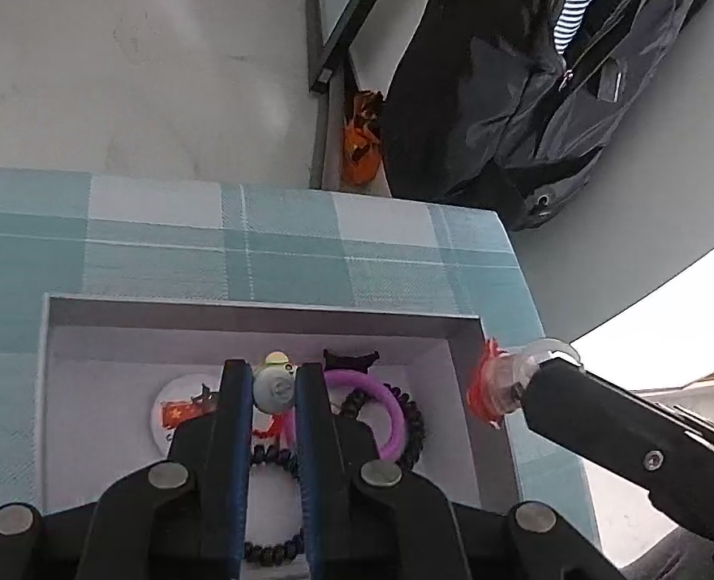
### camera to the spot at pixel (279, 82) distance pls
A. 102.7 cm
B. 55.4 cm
A

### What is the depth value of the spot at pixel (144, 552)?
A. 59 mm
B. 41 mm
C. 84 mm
A

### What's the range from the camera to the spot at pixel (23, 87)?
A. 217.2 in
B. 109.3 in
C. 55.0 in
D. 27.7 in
D

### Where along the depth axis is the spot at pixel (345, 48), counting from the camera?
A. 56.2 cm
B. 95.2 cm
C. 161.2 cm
B

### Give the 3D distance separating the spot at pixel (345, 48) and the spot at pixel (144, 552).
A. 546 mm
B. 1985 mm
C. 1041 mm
C

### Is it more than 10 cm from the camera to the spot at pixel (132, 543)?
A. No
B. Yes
A

